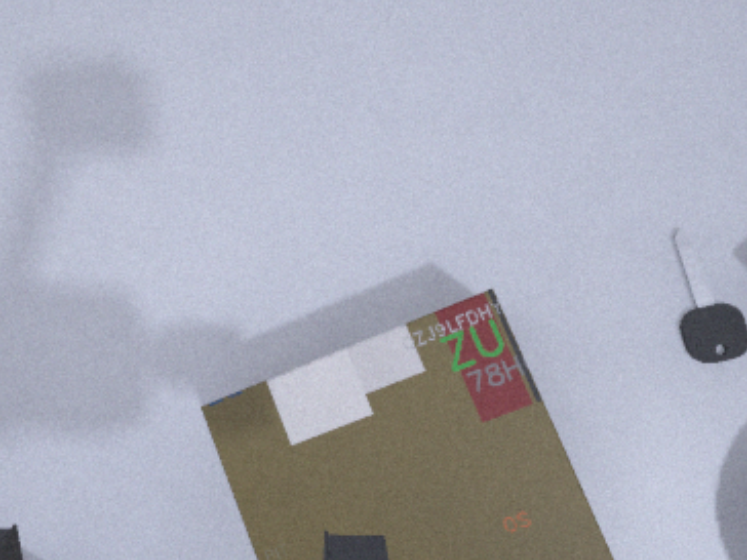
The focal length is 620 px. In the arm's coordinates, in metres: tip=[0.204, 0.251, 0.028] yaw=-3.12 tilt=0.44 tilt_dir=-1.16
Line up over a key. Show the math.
Key: at (709, 314)
Where the gripper would land: (275, 459)
Error right in the image ≈ 0.155 m
Error up in the image ≈ 0.053 m
Image right, in the arm's axes = (cos(yaw), sin(yaw)) = (cos(-3.12), sin(-3.12)) = (-1.000, -0.022)
Image up, in the arm's axes = (-sin(yaw), cos(yaw)) = (0.022, -1.000)
Move = error right × image right + error up × image up = 0.155 × (-1.000, -0.022) + 0.053 × (0.022, -1.000) = (-0.154, -0.056) m
Goal = tip + move = (0.204, 0.251) + (-0.154, -0.056) = (0.050, 0.195) m
Distance to move = √((-0.154)² + (-0.056)²) = 0.164 m
Already lined up (within 0.02 m)? 0.164 ≥ 0.02, so no
